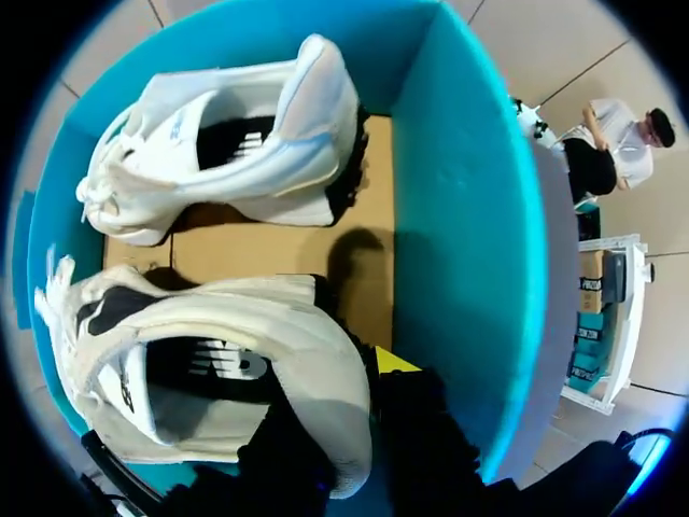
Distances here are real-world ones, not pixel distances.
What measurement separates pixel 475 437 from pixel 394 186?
18.4 cm

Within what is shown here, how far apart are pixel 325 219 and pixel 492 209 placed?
4.84 inches

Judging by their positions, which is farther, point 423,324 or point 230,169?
point 423,324

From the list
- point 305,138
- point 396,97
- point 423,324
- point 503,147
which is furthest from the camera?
point 396,97

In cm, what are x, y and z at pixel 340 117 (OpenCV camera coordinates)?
(-0.8, -6.6, 8.6)

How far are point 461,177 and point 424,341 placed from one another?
0.09m

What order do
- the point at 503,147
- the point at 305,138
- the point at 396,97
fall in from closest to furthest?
the point at 503,147 → the point at 305,138 → the point at 396,97

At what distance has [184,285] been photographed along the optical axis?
162 mm

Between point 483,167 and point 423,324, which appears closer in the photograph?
point 483,167

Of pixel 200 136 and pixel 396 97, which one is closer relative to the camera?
pixel 200 136

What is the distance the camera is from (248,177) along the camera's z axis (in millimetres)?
90

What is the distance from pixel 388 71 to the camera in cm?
12.5

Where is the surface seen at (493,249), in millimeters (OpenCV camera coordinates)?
(46, -5, 67)

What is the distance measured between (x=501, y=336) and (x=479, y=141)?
0.07m

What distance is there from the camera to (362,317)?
18.1 centimetres

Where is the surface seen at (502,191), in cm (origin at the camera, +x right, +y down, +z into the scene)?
(4.6, -2.4, 6.0)

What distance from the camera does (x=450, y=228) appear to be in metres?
0.10

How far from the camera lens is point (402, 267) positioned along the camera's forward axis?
0.556ft

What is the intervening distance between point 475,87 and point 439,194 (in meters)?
0.06

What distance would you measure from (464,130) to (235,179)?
0.10 metres

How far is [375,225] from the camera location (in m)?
0.18

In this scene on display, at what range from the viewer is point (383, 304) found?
0.601 ft

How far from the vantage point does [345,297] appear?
0.18 meters
